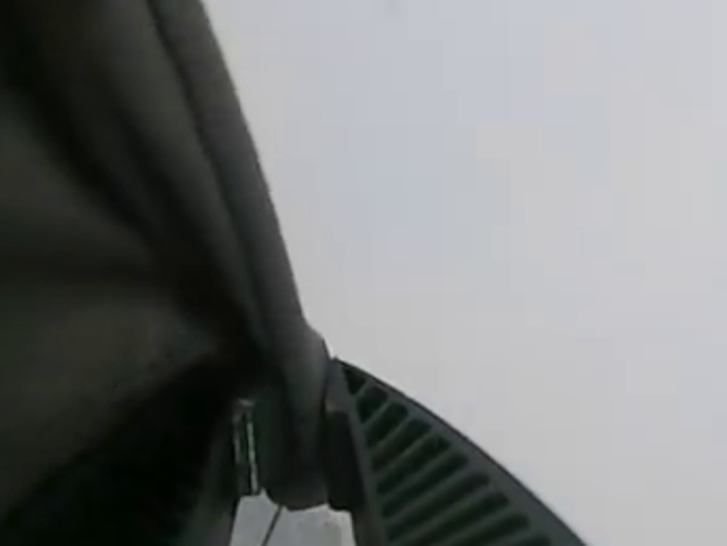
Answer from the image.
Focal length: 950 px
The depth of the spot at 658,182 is 33.4cm.
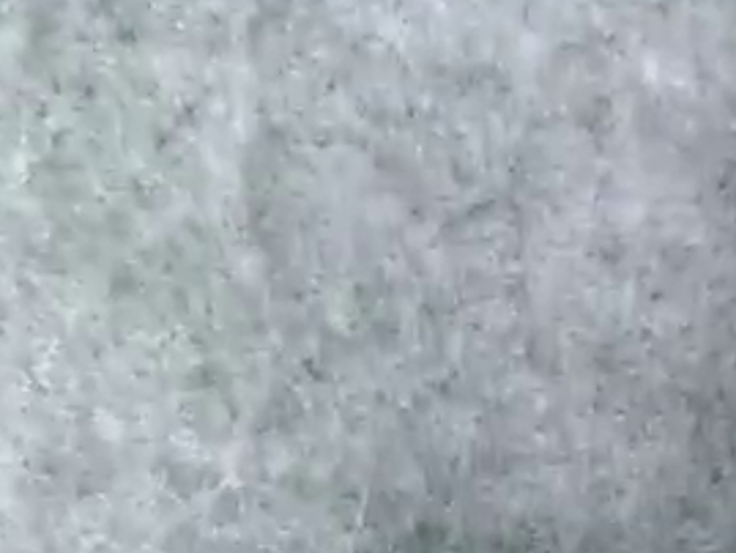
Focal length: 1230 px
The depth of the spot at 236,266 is 14.5cm.
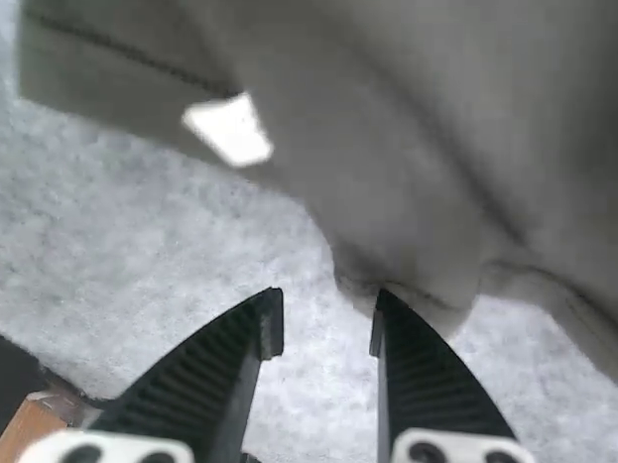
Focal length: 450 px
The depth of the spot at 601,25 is 8.8cm.
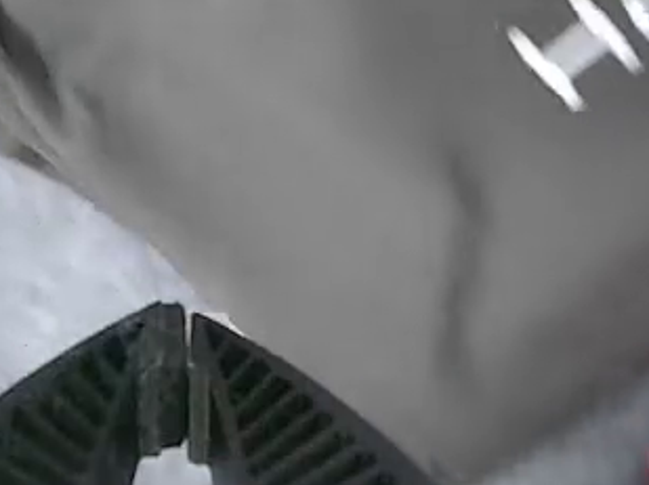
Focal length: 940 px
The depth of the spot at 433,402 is 24.8cm.
